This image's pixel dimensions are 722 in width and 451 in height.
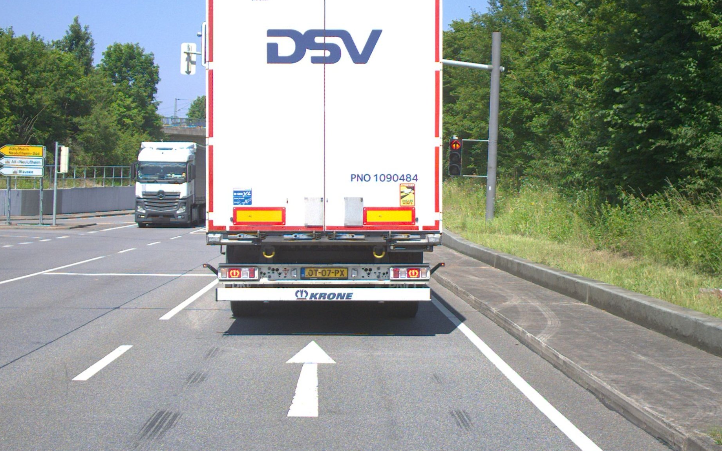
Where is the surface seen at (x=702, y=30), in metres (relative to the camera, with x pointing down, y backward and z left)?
(-3.79, -26.33, -6.68)

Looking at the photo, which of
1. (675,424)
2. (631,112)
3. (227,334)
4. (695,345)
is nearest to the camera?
(675,424)

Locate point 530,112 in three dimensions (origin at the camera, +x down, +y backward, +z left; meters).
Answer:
(-3.76, -45.33, -5.73)

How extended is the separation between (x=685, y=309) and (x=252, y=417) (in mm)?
6881

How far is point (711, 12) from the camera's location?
26.1m

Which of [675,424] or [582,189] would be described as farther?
[582,189]

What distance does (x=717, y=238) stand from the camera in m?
18.4

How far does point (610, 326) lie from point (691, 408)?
247 inches

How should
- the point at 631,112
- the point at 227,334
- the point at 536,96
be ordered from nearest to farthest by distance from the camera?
the point at 227,334 < the point at 631,112 < the point at 536,96

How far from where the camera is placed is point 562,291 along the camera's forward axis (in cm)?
2134

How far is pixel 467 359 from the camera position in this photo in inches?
522

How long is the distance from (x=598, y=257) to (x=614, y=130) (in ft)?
19.0

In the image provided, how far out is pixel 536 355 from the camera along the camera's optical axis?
537 inches

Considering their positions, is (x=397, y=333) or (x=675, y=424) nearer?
(x=675, y=424)

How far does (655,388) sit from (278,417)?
3035mm

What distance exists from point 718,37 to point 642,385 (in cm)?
1412

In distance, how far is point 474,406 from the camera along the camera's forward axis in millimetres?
10301

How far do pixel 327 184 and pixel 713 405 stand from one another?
602cm

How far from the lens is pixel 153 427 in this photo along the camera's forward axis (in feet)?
29.8

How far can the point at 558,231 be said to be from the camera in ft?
109

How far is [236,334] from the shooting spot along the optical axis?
15.4 metres

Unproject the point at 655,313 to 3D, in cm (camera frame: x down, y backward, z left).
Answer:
(97, -1487, -325)

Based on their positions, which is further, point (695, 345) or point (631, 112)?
point (631, 112)
